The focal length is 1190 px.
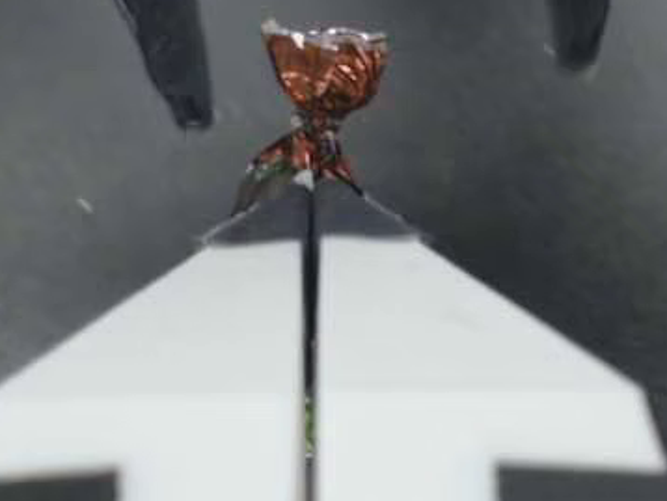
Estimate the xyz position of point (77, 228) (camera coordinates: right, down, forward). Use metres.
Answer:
(-0.095, -0.008, 0.438)

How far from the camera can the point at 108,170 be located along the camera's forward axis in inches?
17.82

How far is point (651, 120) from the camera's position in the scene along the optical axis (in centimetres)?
41.9

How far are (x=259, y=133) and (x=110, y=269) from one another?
7.7cm

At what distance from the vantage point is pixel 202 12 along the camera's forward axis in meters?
0.496

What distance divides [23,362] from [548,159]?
0.196 meters

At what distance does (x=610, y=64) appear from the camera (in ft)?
1.438

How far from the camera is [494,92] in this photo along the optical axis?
440 millimetres

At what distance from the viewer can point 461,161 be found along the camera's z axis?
1.391ft

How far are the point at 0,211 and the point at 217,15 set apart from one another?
0.122m

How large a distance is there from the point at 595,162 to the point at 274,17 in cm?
15.0

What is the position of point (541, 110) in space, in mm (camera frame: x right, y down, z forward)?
(75, -51, 431)

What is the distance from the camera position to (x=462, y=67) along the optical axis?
451mm

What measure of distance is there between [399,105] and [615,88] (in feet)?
0.258

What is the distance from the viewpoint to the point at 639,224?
395 mm

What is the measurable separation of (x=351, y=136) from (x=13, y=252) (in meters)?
0.132

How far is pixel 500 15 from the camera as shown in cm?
46.3

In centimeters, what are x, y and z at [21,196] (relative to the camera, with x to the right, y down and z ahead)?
(-12.0, -2.1, 45.3)
